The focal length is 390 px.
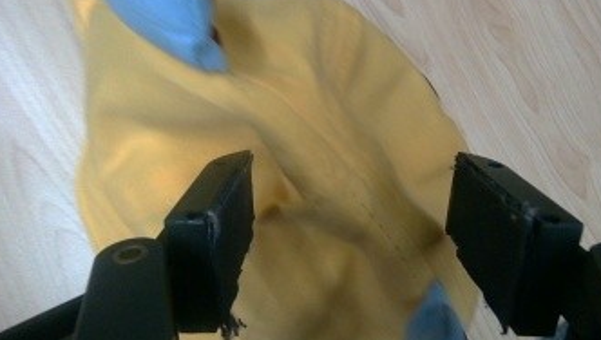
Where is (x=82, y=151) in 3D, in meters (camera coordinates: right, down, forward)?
(-0.111, -0.010, 0.203)

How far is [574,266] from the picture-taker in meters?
0.07

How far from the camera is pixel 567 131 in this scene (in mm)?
260

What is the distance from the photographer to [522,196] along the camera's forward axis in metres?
0.07

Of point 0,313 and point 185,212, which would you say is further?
point 0,313

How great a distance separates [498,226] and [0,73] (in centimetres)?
23.1

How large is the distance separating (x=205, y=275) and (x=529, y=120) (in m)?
0.25

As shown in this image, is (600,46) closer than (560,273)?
No

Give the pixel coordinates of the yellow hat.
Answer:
(337, 219)

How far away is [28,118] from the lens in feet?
0.65

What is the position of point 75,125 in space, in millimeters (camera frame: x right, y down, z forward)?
(-115, -23, 203)

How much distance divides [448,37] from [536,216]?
0.676 feet

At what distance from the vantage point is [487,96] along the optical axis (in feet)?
0.82

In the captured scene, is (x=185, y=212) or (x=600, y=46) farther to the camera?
(x=600, y=46)

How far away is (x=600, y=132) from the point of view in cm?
26.5

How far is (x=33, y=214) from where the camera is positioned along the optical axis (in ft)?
0.65

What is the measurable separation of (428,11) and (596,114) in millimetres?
141

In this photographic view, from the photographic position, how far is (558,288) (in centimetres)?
7.0
